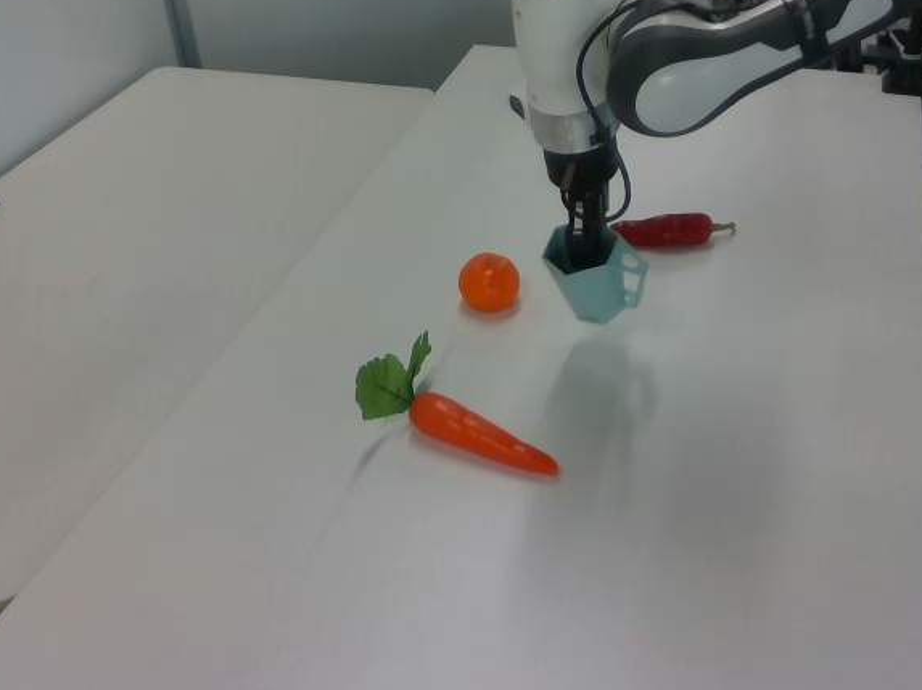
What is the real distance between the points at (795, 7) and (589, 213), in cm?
30.7
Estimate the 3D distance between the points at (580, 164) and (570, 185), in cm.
2.9
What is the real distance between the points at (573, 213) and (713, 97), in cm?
23.8
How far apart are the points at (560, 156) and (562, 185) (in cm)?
3.6
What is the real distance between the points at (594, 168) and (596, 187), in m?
0.025
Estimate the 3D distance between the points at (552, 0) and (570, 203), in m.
0.231
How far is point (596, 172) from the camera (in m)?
0.982
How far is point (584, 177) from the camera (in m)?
0.984
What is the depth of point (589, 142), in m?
0.947
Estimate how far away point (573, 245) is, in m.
1.034
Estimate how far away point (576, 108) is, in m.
0.920
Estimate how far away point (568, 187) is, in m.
0.998
